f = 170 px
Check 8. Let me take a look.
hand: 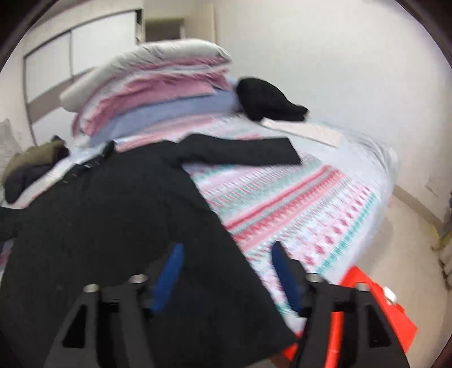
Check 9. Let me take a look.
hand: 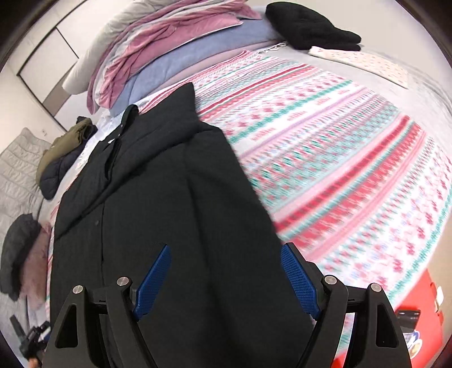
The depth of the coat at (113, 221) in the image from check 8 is 26.8 cm.
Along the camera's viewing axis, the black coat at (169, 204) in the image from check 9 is 23.4 cm out.
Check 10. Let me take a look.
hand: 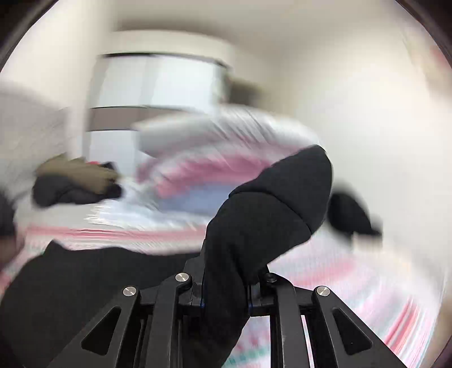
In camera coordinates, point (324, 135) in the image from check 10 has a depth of 154.8 cm.
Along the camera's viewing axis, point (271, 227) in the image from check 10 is 7.6 cm out.
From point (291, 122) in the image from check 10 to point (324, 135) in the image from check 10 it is 114.2 cm.
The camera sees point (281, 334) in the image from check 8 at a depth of 13.5 cm.
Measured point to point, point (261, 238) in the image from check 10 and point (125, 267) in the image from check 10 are 34.9 cm apart.
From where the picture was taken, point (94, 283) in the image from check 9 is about 22.4 cm away.
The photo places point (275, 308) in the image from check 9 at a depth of 13.1 cm.
